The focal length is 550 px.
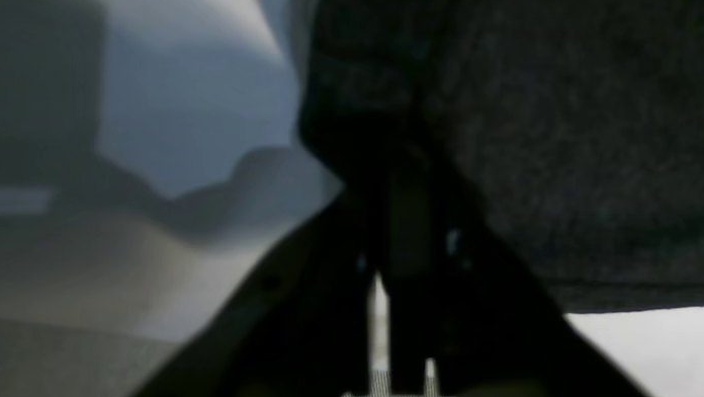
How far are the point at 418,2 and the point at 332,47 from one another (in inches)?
0.75

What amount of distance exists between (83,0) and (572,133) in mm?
107

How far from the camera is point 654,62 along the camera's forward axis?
4.69 inches

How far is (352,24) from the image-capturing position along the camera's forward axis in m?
0.111

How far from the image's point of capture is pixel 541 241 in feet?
0.439

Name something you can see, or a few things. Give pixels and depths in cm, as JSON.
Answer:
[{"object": "dark fabric", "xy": [699, 82], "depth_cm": 12.2}]

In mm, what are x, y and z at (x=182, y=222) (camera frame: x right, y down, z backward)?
(-41, 6, -137)

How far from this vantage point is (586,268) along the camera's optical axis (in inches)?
5.38

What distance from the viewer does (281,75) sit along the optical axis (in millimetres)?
123

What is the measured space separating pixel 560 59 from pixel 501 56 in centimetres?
1.4

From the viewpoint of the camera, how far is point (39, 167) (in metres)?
0.130

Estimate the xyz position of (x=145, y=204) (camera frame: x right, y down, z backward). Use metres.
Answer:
(-0.049, 0.002, -0.135)

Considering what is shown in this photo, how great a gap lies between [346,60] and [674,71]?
0.074 meters

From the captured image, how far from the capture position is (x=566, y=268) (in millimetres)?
137

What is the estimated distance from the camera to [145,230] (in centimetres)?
13.8
